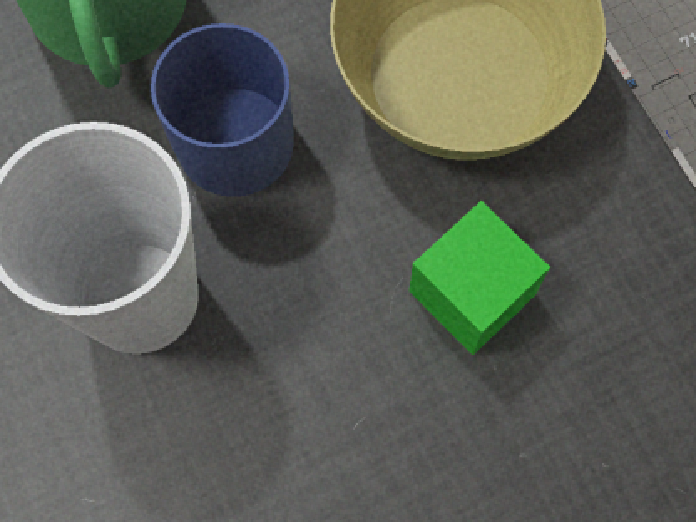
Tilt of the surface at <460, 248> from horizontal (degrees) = 0 deg
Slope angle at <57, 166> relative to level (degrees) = 84 deg
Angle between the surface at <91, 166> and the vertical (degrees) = 6 deg
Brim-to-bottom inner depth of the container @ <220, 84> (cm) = 6.1 cm
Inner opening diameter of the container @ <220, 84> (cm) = 5.9 cm
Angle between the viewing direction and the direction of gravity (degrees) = 18 deg
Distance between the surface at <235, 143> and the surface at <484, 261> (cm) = 12.5 cm
